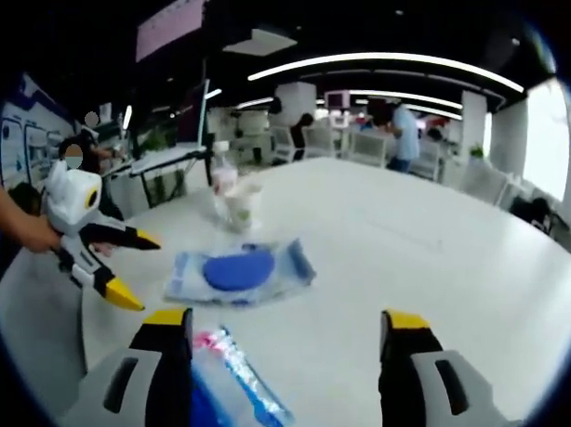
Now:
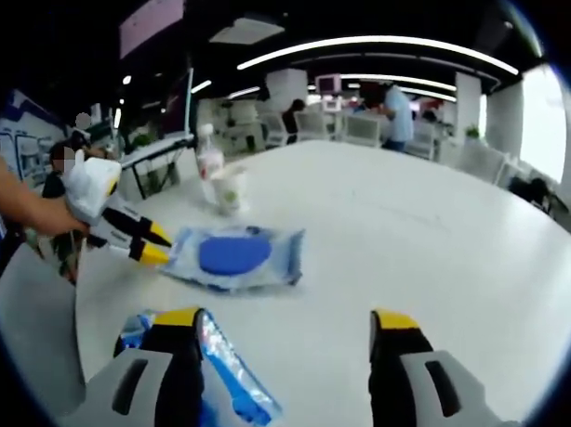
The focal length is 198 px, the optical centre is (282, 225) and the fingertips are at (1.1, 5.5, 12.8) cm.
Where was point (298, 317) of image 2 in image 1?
[306, 330]
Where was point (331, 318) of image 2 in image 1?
[336, 331]
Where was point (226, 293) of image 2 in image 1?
[239, 308]
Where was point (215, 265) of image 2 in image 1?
[227, 281]
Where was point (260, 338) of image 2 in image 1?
[272, 350]
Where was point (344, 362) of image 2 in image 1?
[353, 373]
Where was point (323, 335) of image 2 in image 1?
[329, 347]
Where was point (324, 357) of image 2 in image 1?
[331, 368]
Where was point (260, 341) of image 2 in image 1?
[272, 353]
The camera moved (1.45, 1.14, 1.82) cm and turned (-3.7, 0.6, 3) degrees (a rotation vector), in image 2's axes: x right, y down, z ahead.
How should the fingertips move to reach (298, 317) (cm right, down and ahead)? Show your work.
In image 1: (306, 330)
Lens distortion: too large to triangulate
Depth ≈ 18.7 cm
Right of the camera ≈ 1.6 cm
Down from the camera ≈ 9.5 cm
Offset = (right, down, depth) − fingertips = (1.6, 9.5, 18.7) − (1.1, 5.5, 12.8) = (0.5, 4.0, 5.9) cm
Between the fingers? no
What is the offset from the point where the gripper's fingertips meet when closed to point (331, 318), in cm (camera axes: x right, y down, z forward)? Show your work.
In image 1: (336, 331)
Lens distortion: too large to triangulate
Depth ≈ 18.1 cm
Right of the camera ≈ 5.0 cm
Down from the camera ≈ 9.6 cm
Offset = (right, down, depth) − fingertips = (5.0, 9.6, 18.1) − (1.1, 5.5, 12.8) = (3.9, 4.1, 5.3) cm
Between the fingers? no
